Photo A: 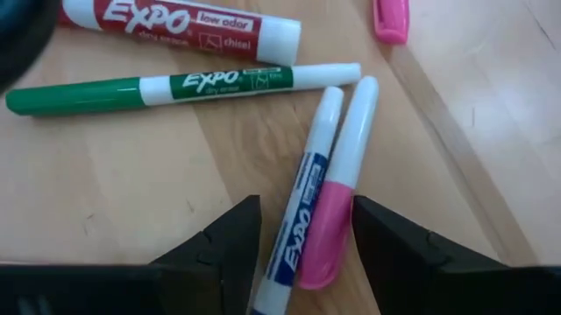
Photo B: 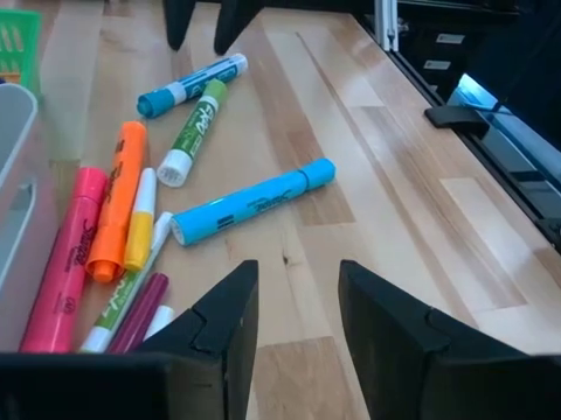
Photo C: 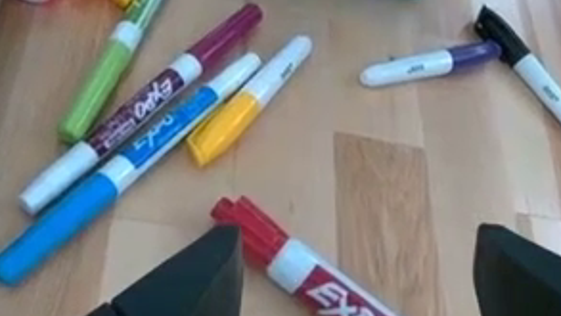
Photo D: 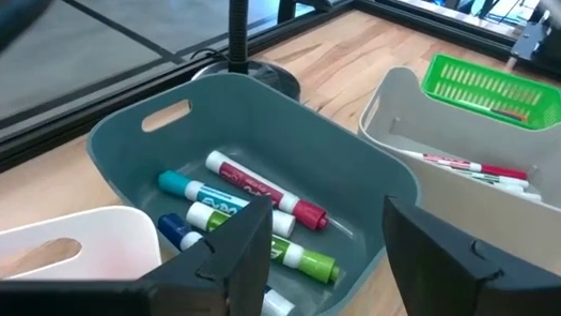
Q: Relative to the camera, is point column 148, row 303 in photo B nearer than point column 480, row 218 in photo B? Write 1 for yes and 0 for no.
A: 1
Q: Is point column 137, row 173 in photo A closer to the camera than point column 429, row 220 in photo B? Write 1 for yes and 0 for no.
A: 1
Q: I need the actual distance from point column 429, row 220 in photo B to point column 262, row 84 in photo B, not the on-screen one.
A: 0.199 metres
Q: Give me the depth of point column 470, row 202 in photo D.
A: 0.248 metres
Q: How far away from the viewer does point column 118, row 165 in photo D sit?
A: 0.262 metres
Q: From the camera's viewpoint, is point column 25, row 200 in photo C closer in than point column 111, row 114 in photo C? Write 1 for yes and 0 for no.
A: 1
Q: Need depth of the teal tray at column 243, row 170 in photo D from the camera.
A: 0.314 metres
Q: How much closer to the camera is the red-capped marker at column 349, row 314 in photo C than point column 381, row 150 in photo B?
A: 0.105 metres
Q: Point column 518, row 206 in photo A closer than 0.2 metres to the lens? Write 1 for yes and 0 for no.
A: 1
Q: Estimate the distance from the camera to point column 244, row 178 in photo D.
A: 0.310 metres
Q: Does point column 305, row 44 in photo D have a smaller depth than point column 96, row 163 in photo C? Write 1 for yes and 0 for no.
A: 0
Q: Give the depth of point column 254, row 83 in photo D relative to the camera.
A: 0.307 metres
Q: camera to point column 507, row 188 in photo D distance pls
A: 0.327 metres
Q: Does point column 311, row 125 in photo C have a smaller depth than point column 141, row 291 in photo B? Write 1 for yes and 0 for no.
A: 0
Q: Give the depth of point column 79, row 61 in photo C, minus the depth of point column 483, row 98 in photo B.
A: -2.035 metres
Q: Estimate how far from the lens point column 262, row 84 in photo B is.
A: 0.364 metres
